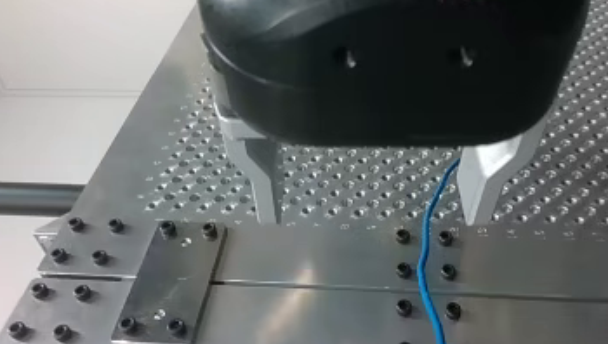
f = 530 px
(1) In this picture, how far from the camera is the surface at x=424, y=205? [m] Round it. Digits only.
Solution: 0.40
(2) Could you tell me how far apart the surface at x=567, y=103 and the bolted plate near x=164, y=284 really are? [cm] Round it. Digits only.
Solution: 38
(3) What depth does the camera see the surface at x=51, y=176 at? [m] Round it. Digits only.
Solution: 1.46
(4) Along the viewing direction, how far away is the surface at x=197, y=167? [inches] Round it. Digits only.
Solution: 18
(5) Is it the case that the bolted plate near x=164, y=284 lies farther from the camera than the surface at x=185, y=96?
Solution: No.
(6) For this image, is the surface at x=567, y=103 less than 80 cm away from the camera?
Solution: Yes.
